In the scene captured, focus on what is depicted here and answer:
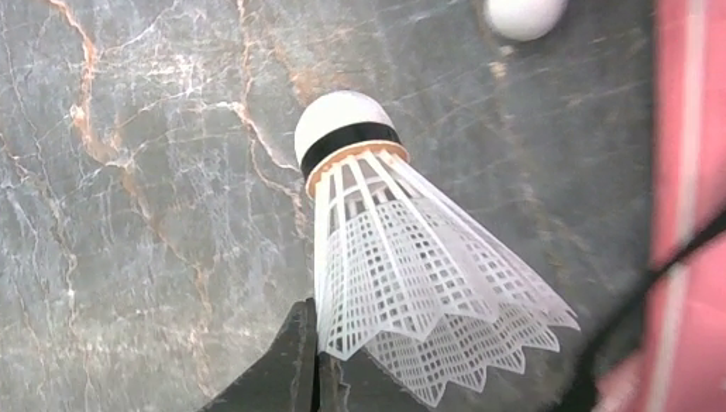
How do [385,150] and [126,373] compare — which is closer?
[385,150]

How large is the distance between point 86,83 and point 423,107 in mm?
134

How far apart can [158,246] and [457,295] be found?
159 millimetres

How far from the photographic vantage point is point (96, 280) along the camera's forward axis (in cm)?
23.9

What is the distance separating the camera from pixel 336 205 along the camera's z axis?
0.14 m

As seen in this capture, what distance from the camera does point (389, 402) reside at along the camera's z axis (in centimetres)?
8.3

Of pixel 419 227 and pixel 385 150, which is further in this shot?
pixel 385 150

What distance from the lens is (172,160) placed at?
239 mm

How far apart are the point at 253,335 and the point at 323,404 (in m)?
0.16

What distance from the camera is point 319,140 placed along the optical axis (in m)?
0.15

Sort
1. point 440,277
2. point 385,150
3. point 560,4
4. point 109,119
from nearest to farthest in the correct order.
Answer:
1. point 440,277
2. point 385,150
3. point 560,4
4. point 109,119

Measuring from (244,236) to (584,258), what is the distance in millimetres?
131

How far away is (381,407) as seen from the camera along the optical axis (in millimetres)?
82

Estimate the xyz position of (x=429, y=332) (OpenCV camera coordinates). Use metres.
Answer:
(0.012, 0.023, 0.111)

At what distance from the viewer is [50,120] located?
24.0cm

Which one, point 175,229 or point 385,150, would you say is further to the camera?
point 175,229

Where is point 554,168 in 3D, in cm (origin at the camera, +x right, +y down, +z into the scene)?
(7.2, -1.4, 23.6)

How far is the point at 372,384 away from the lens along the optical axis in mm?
91

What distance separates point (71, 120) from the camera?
0.788 ft

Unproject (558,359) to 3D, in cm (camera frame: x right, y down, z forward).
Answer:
(7.5, 5.9, 23.5)

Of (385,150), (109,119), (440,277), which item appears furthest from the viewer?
(109,119)

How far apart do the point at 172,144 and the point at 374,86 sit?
0.08m

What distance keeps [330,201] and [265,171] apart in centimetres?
10.3
